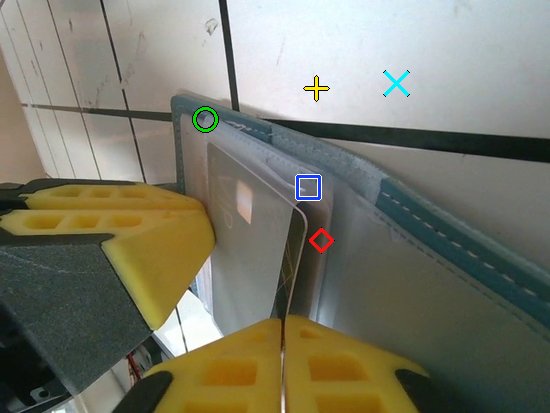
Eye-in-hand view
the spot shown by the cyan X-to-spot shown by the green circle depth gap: 49 mm
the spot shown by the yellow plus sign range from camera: 84 mm
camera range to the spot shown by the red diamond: 89 mm
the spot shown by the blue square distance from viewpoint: 85 mm
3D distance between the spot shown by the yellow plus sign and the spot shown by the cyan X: 22 mm
